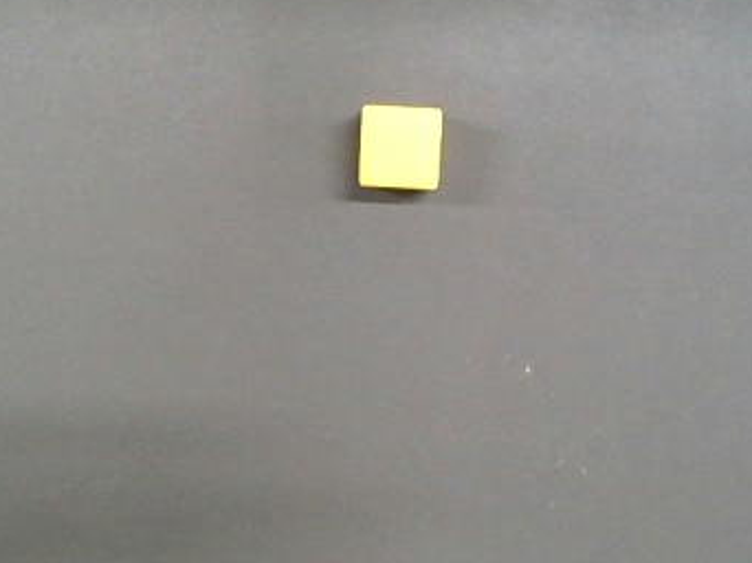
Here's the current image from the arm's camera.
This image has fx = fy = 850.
> Hey, how wide's the small bright yellow cube @ (399, 155)?
0.050 m
> Depth to the small bright yellow cube @ (399, 155), please.
0.533 m
